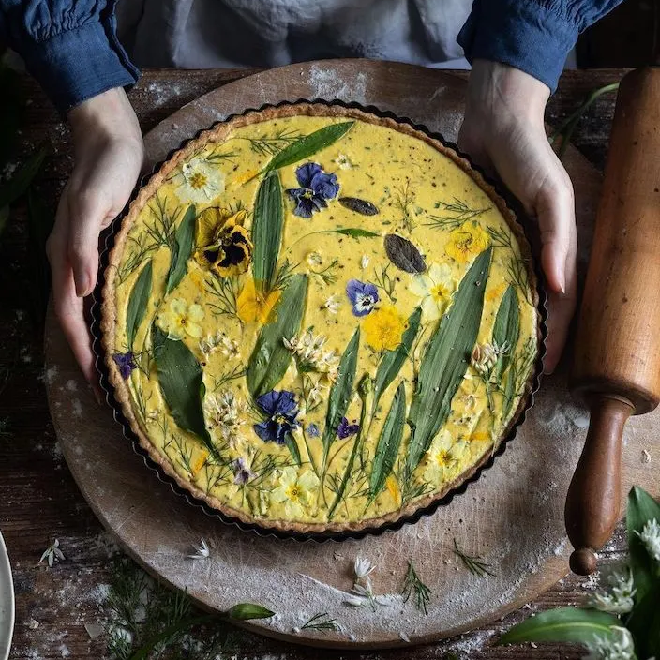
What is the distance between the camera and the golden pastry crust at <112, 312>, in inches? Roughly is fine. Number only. 30
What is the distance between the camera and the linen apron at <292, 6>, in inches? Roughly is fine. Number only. 35
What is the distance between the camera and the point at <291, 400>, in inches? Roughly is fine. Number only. 29
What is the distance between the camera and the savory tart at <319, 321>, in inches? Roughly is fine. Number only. 30
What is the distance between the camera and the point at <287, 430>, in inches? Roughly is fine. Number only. 29
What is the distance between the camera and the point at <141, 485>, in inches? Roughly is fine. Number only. 29
